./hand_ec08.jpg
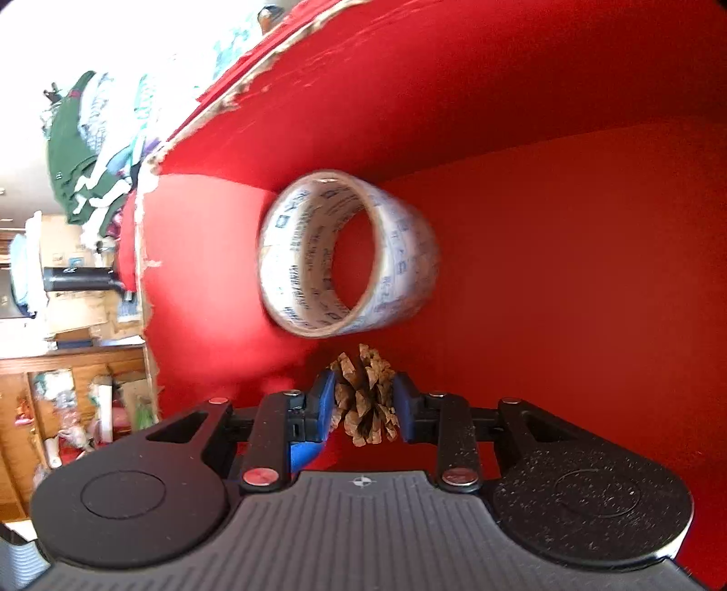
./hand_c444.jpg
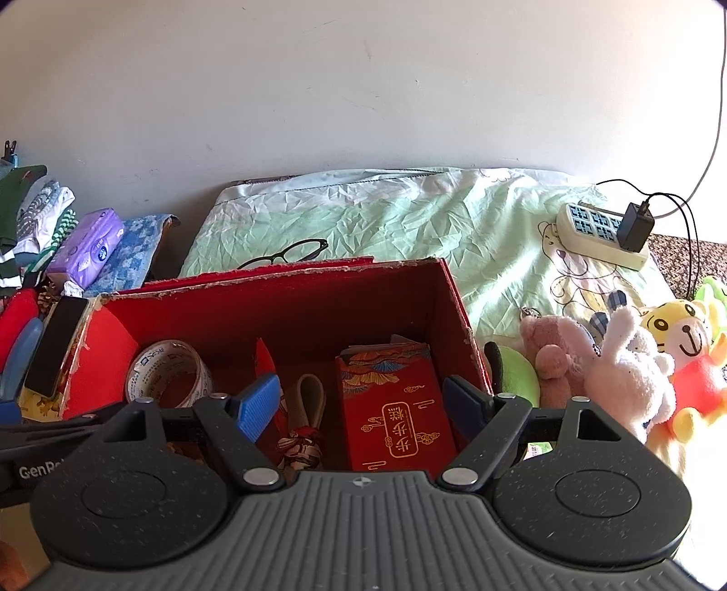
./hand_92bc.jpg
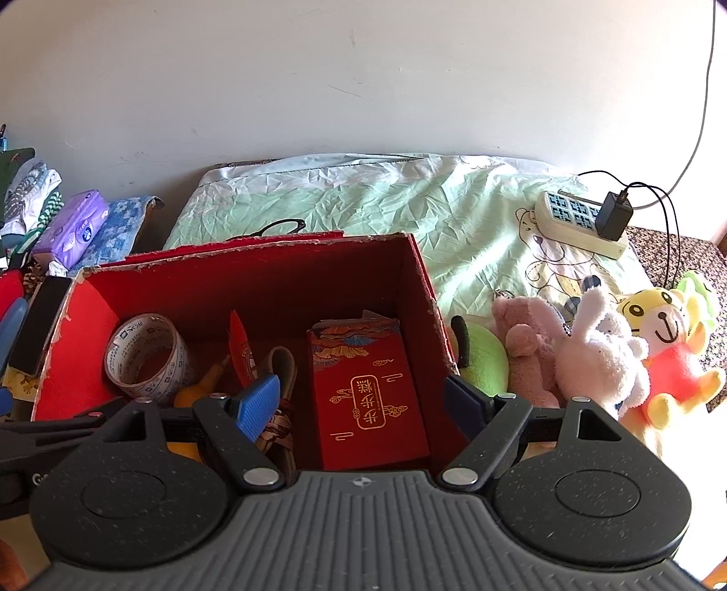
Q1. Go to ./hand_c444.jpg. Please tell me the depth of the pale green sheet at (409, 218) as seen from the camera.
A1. roughly 19.3 inches

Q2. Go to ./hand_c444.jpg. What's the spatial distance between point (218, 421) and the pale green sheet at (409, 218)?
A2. roughly 17.8 inches

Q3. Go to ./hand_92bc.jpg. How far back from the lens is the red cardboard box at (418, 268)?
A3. roughly 9.2 inches

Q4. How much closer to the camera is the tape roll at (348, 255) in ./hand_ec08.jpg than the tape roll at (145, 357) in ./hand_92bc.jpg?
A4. 3.3 inches

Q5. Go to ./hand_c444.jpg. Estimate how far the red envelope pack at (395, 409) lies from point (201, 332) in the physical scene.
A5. roughly 7.1 inches

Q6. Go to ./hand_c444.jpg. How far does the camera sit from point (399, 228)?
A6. roughly 18.7 inches

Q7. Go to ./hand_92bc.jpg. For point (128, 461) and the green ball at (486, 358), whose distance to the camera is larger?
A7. the green ball at (486, 358)

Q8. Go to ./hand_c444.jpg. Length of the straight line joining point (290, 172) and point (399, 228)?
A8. roughly 10.2 inches

